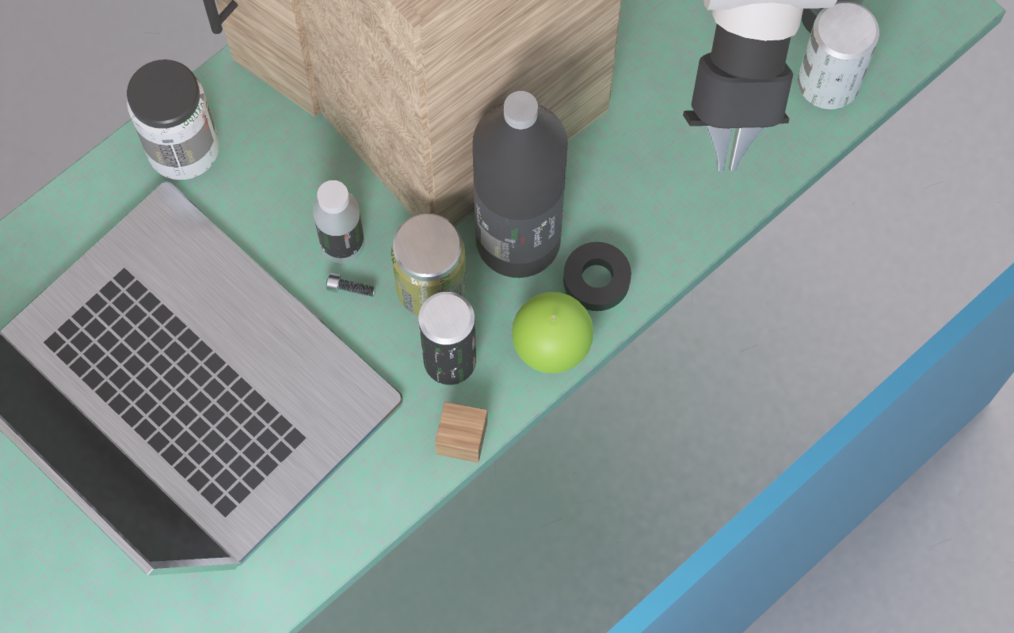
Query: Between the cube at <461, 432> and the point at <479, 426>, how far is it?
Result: About 2 cm
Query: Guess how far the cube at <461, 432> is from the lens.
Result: About 192 cm
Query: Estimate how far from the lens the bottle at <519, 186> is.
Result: About 181 cm
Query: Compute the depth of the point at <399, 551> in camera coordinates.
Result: About 282 cm
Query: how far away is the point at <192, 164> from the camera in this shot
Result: About 203 cm
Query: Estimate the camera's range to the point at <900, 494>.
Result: About 284 cm
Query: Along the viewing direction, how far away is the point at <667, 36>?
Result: About 212 cm
